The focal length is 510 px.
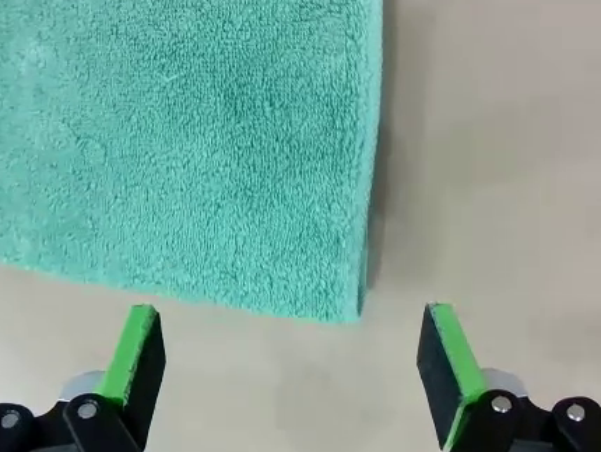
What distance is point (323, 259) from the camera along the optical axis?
0.19m

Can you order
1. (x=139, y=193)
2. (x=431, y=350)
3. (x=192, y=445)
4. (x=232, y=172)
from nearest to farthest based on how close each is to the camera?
(x=431, y=350)
(x=232, y=172)
(x=139, y=193)
(x=192, y=445)

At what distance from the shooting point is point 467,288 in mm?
189

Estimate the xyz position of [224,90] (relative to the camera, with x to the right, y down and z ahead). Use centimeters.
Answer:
(-2.7, -4.9, 17.7)

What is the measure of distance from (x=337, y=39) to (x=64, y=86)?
0.12 meters

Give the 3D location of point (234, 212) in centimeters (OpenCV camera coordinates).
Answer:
(-2.6, -0.5, 19.6)

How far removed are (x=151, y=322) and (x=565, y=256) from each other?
0.477 feet

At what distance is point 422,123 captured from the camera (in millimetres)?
168

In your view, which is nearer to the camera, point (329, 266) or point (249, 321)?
point (329, 266)

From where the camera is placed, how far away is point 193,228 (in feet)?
0.68

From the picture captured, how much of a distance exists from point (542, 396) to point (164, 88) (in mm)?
207

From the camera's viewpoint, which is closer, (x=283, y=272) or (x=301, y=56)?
(x=301, y=56)

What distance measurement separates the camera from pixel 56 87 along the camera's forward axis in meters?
0.20

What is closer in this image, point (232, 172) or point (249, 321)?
point (232, 172)

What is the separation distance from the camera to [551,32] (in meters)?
0.14

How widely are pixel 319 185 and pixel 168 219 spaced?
7.0cm

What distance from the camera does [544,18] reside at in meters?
0.14

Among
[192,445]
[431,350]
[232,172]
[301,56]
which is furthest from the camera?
[192,445]

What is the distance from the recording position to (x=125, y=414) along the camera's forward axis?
99 millimetres

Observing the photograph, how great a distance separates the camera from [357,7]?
0.501 ft

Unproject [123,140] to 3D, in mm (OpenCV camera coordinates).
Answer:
(-74, -35, 202)

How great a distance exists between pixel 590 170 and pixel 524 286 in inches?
2.00
